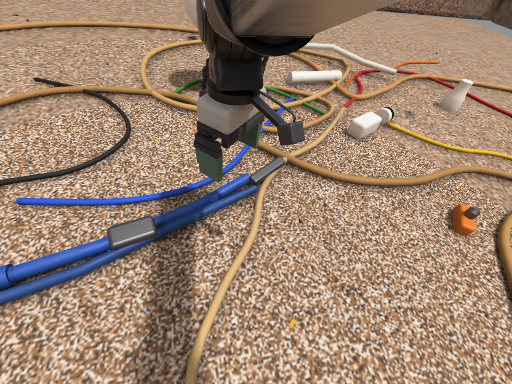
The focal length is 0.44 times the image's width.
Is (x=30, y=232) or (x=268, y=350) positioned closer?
(x=268, y=350)

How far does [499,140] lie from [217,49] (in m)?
1.26

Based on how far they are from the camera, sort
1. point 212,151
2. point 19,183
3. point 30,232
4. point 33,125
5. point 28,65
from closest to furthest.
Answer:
point 212,151 → point 30,232 → point 19,183 → point 33,125 → point 28,65

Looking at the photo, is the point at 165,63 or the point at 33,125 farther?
the point at 165,63

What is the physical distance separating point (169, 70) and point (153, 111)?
33.7 centimetres

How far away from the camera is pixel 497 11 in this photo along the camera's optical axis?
2.64 metres

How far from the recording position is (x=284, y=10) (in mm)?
119

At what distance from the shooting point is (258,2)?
118 millimetres

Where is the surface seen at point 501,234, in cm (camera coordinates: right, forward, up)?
(63.3, 61.0, -11.0)

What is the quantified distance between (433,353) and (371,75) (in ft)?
4.19

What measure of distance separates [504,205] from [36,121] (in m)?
1.44

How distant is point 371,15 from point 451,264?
260.4 cm

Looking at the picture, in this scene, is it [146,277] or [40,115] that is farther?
[40,115]

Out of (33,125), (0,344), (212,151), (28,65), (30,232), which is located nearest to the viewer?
(212,151)

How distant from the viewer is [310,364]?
1.302 feet

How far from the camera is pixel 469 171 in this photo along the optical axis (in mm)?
778

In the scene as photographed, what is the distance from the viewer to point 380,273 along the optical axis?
519 mm

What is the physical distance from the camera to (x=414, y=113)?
101.2cm

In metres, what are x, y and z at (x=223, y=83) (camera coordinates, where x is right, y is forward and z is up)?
(-0.037, 0.268, 0.123)

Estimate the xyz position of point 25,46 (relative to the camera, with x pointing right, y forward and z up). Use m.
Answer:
(-1.019, 1.046, 0.643)

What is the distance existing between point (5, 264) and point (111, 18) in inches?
61.42

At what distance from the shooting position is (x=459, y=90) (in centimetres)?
102.6

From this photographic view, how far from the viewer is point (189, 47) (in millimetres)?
1245
